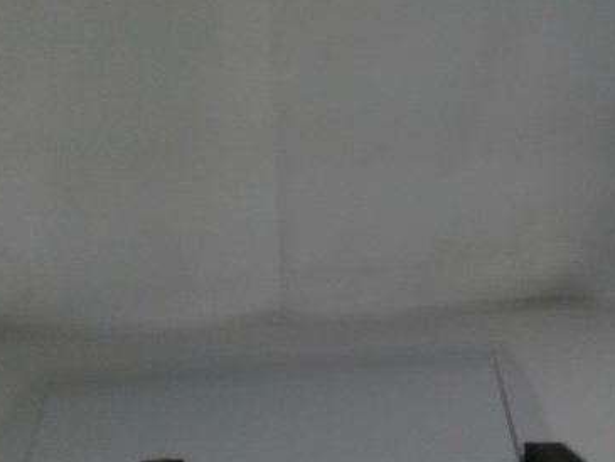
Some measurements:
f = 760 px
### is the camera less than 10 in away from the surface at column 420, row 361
nope

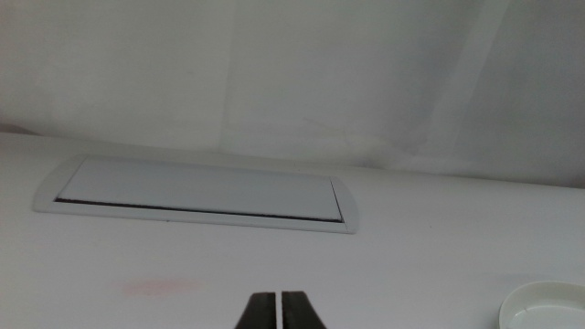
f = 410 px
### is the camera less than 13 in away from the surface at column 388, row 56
nope

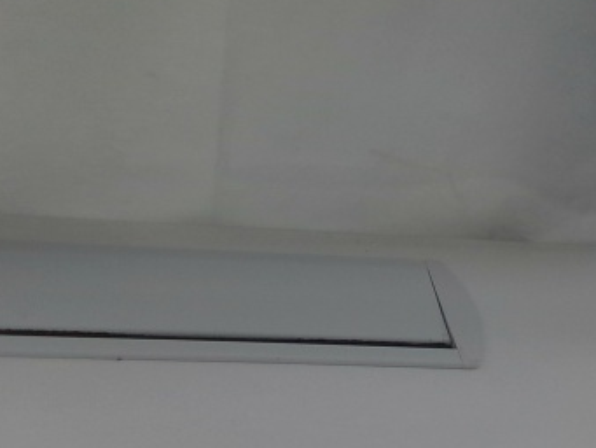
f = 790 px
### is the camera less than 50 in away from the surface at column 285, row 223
yep

